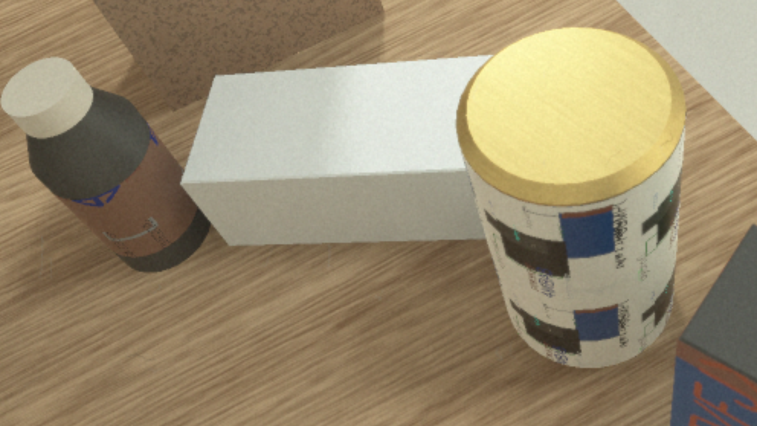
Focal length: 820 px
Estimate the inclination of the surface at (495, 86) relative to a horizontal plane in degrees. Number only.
0
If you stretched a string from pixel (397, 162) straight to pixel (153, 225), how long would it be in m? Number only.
0.117
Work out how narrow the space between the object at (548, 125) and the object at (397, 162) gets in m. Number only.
0.007
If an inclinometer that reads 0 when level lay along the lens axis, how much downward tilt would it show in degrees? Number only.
53
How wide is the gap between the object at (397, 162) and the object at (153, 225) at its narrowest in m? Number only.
0.013
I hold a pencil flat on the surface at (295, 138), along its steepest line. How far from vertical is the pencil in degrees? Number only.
90
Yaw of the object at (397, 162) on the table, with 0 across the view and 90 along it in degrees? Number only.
8
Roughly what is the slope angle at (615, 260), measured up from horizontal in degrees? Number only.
90
